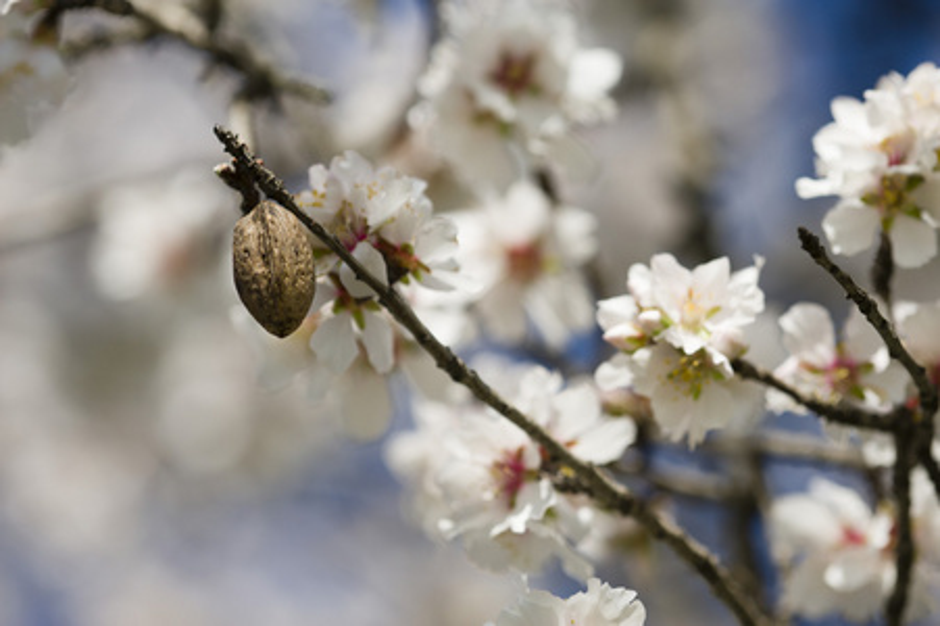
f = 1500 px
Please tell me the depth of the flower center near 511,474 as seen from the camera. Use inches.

15.5

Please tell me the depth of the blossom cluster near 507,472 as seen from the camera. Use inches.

15.5

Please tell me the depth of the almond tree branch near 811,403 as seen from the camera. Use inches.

14.9

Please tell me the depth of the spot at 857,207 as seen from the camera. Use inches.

15.2

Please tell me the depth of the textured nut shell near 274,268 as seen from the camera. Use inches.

13.3

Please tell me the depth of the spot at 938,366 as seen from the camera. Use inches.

15.6

